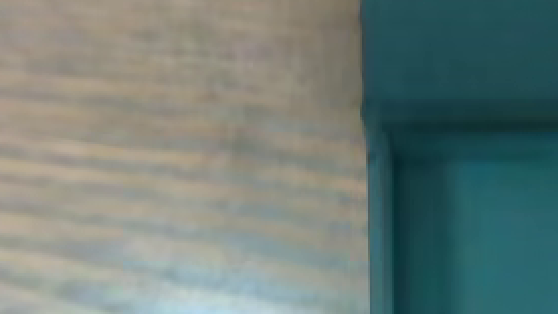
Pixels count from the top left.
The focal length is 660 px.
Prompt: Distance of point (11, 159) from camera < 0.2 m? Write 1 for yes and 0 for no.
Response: 0

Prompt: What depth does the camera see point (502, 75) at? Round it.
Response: 0.16 m or so.

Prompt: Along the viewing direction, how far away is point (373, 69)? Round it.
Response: Somewhere near 0.16 m.

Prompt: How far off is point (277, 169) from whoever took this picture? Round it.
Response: Estimated at 0.24 m.

